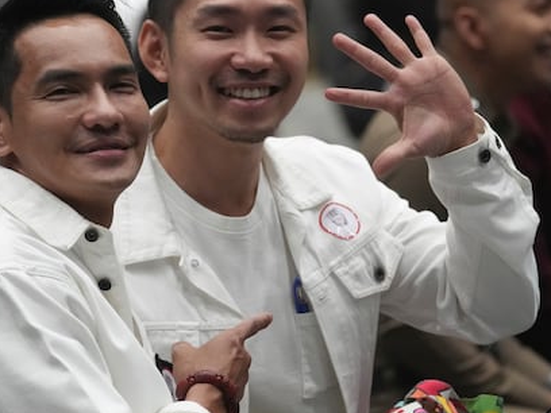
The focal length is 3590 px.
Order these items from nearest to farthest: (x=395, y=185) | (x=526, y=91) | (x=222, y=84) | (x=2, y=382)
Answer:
(x=2, y=382) < (x=222, y=84) < (x=395, y=185) < (x=526, y=91)

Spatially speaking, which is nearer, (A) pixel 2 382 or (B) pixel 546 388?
(A) pixel 2 382

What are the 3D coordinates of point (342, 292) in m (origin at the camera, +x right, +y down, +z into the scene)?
(0.11, 0.14, 6.01)

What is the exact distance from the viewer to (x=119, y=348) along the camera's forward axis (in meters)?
4.81

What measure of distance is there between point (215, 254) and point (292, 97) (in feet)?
0.94

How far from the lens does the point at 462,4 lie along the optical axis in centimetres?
841

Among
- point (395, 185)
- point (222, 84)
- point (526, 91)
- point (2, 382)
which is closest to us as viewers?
point (2, 382)

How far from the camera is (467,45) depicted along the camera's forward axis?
8379mm

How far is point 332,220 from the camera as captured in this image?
6.09 m

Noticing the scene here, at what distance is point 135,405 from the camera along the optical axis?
484 centimetres

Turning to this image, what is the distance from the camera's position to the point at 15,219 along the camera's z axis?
4820 millimetres

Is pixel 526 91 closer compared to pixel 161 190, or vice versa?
pixel 161 190

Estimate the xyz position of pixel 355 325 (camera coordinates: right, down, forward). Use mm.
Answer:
(135, 201, 6035)

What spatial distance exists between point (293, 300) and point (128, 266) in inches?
15.8

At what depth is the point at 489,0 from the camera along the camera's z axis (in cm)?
829

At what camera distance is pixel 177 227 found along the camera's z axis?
5868 millimetres

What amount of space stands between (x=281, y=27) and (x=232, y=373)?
38.4 inches

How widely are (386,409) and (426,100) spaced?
156 centimetres

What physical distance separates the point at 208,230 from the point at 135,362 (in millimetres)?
1094

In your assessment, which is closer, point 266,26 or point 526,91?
point 266,26

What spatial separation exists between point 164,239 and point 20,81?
0.81 m

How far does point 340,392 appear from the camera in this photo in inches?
236

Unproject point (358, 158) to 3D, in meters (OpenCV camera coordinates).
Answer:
(0.15, -0.09, 6.39)
